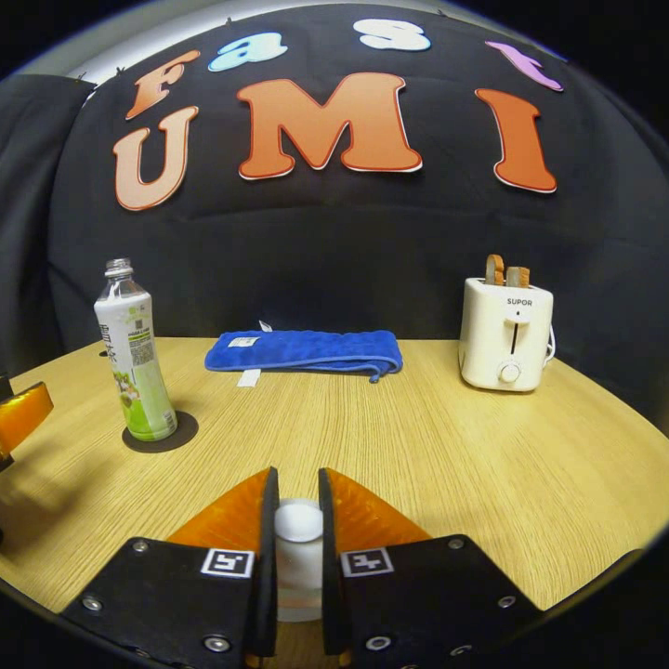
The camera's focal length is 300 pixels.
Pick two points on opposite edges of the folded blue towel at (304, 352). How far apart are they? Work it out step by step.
Physical span ~ 35.1 cm
Endpoints: (212, 348), (401, 357)
Apparent span = sqrt((401 - 212)**2 + (357 - 348)**2) = 189 px
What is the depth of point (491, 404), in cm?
33.2
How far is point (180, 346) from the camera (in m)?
0.661
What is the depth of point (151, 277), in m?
0.668
